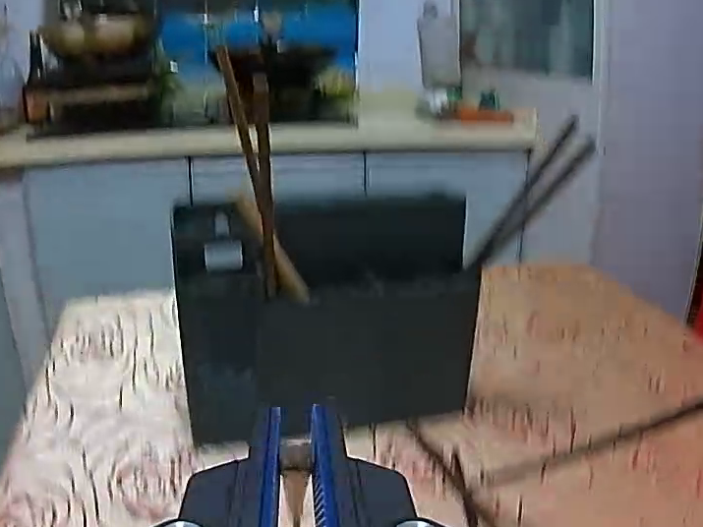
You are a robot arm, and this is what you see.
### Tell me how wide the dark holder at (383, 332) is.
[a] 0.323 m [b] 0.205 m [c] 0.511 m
b

